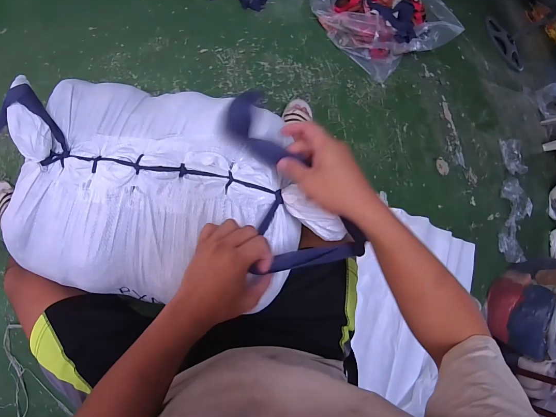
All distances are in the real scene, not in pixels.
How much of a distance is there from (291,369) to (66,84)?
51.3cm

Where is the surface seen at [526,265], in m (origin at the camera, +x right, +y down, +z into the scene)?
(1.525, 0.308, 1.482)

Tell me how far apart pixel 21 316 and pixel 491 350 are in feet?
2.187

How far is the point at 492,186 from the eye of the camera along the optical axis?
4.887 ft

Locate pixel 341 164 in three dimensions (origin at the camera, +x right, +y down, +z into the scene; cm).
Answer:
(7.0, -4.9, 34.5)

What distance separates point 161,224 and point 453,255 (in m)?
1.190

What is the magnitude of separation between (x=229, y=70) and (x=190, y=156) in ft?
2.639

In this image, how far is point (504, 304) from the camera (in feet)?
4.211

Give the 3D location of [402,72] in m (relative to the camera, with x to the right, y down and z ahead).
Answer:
(0.603, -0.665, 1.358)

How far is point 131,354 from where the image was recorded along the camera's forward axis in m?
0.281

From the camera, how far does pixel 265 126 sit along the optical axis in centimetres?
44.9

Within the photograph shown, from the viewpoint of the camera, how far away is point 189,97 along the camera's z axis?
453mm

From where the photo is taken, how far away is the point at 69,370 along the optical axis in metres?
0.333

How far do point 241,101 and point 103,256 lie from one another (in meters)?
0.266

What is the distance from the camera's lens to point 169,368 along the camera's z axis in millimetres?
290

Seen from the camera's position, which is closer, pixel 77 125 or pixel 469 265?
pixel 77 125

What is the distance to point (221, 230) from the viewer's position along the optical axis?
0.357 metres

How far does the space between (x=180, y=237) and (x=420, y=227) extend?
0.942 m

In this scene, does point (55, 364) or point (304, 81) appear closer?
point (55, 364)

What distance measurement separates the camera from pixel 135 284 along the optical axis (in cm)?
39.5
